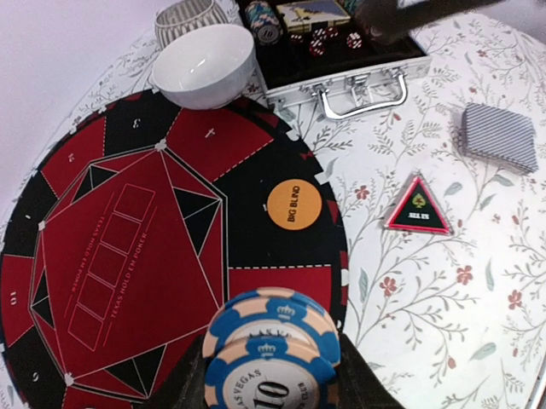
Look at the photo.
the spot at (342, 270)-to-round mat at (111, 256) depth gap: 4.0 centimeters
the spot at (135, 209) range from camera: 29.0 centimeters
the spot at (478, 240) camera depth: 22.0 centimeters
